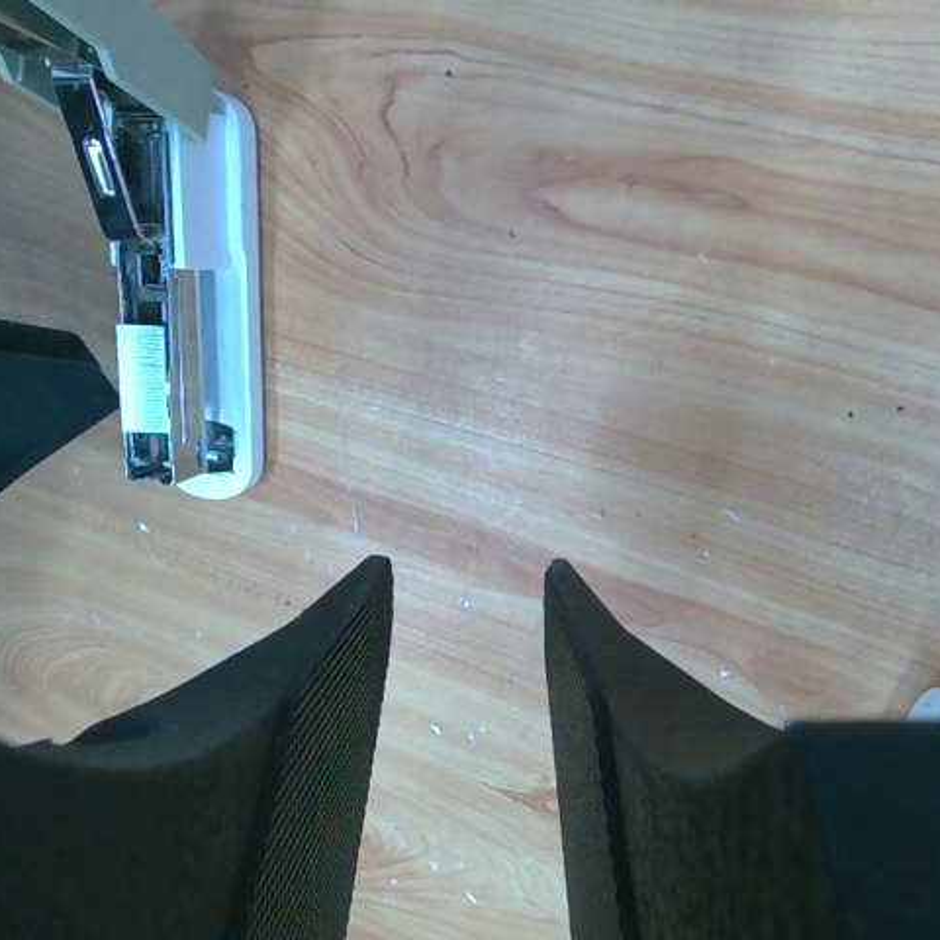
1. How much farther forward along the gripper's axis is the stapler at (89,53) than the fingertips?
About 3.5 inches.
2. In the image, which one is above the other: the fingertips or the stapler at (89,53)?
The stapler at (89,53).
